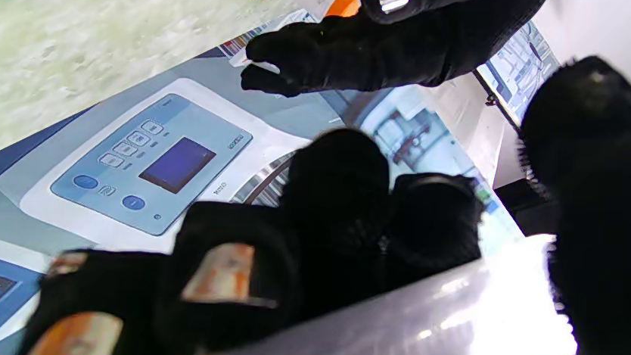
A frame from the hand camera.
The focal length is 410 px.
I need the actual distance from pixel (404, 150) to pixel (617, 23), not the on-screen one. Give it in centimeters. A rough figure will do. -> 294 cm
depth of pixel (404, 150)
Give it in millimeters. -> 1260 mm
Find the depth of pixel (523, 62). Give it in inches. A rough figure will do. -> 83 in
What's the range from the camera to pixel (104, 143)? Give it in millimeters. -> 637 mm
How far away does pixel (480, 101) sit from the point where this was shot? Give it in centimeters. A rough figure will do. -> 288 cm
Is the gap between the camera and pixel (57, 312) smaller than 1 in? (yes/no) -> no
